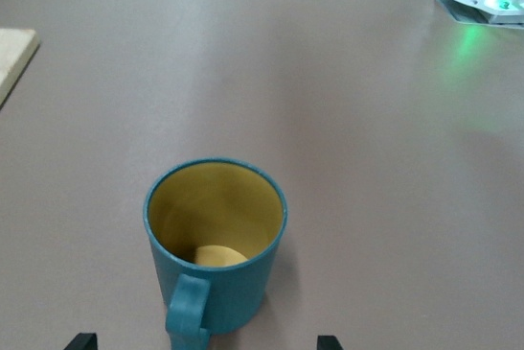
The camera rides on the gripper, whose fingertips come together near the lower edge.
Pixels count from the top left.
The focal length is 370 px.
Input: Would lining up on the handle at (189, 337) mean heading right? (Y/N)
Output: N
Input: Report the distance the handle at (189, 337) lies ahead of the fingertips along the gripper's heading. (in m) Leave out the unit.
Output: 0.023
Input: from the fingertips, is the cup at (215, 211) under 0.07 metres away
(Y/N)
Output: N
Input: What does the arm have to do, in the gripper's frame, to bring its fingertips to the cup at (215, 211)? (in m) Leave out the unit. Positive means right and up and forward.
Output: -0.002, 0.047, 0.100
